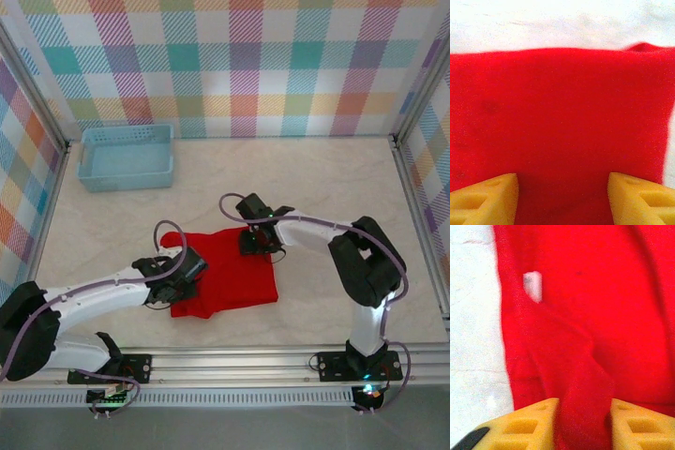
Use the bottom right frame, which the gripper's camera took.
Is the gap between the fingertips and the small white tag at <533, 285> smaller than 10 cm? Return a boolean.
True

